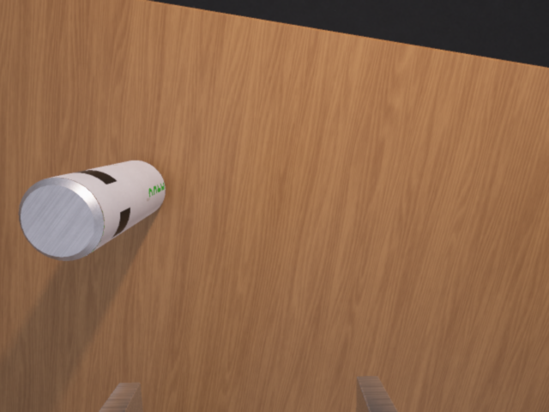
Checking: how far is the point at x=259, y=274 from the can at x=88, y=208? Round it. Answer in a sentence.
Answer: The segment joining the point at x=259, y=274 and the can at x=88, y=208 has a length of 7 inches.
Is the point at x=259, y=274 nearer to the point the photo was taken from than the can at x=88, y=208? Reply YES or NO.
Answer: NO.
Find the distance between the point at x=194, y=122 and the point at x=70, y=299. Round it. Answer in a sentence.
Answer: The distance from the point at x=194, y=122 to the point at x=70, y=299 is 9 inches.
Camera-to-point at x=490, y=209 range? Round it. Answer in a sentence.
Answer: From where the picture was taken, the point at x=490, y=209 is about 14 inches away.
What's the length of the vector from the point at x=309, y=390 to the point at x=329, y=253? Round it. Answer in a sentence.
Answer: A straight line from the point at x=309, y=390 to the point at x=329, y=253 would be 6 inches long.
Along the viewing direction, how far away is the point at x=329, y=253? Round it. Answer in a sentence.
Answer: Measured from the camera, the point at x=329, y=253 is 15 inches away.
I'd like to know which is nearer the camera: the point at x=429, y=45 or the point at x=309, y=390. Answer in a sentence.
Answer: Depth-wise, of the point at x=429, y=45 and the point at x=309, y=390, the nearer is the point at x=309, y=390.
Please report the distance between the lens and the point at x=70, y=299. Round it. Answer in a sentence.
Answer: The point at x=70, y=299 lies at roughly 15 inches from the camera.
